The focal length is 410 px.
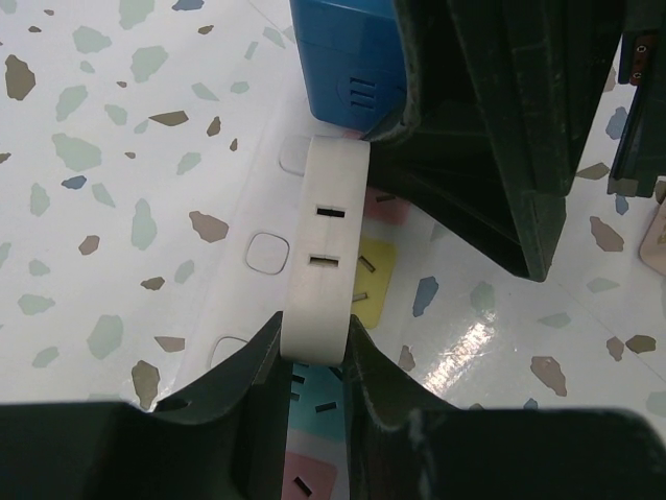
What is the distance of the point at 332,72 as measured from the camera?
0.437 feet

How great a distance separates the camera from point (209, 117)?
7.88 inches

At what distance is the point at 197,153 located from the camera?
7.74 inches

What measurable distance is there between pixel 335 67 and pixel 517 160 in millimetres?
81

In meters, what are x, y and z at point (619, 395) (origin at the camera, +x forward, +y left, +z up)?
(0.178, -0.129, -0.065)

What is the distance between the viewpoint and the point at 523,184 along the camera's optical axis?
0.07 meters

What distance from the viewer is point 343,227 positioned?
0.336 ft

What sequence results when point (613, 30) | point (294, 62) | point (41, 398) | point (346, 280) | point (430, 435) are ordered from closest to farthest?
point (430, 435), point (613, 30), point (346, 280), point (41, 398), point (294, 62)

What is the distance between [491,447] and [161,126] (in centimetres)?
20.8

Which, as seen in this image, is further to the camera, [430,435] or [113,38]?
[113,38]

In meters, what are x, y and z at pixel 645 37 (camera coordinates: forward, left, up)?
(0.078, -0.061, 0.041)

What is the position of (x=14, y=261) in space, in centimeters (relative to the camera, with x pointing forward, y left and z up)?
(18.6, 14.5, -0.5)

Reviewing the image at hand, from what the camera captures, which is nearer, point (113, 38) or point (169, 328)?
point (169, 328)

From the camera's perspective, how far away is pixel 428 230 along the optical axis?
19.1 cm

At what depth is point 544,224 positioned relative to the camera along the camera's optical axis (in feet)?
0.31

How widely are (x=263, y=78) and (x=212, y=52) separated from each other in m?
0.03

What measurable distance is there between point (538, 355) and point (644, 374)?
4.9 centimetres

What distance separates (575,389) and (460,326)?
0.06 meters

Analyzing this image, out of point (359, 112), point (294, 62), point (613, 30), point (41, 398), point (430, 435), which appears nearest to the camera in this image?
point (430, 435)

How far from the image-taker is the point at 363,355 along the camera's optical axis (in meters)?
0.10

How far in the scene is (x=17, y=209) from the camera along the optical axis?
0.624 feet

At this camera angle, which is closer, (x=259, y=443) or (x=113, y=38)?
(x=259, y=443)

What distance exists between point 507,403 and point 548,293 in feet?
0.18
